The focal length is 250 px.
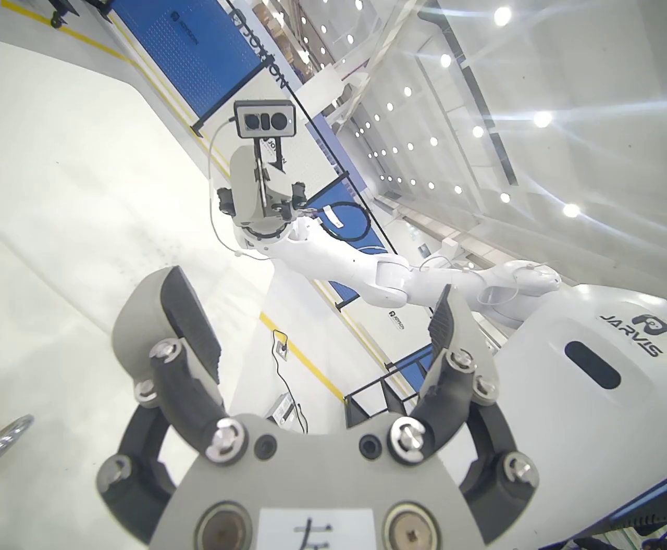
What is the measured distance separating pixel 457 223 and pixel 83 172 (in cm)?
653.5

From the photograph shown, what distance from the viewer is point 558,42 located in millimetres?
2371

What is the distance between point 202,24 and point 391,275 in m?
3.46

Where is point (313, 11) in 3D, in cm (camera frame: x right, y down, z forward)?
(-24.5, -575.5, 503.7)

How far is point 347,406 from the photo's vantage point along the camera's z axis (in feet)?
7.49

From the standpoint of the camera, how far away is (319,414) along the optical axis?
1885 millimetres

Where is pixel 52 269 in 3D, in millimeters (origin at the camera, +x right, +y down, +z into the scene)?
(-273, -8, 232)

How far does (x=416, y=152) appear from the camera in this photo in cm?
584.1

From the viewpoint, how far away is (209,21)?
2354 mm

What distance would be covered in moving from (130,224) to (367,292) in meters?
0.45

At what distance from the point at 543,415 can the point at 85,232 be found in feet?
1.97

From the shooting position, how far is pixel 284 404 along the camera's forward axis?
1.51 metres

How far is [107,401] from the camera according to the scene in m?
0.22

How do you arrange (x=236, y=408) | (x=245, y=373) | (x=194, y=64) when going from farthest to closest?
(x=194, y=64)
(x=245, y=373)
(x=236, y=408)

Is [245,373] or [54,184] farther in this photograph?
[245,373]

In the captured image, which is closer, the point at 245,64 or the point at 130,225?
the point at 130,225

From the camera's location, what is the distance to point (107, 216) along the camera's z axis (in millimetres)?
322

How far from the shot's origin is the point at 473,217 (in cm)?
559.1

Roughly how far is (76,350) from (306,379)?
193.7 centimetres

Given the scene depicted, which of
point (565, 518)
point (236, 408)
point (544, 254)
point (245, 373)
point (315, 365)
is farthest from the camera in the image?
point (544, 254)

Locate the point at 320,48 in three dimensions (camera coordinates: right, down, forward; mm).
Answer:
(-106, -5397, 5635)

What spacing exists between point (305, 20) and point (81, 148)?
7.49 meters

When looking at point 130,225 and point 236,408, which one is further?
point 236,408
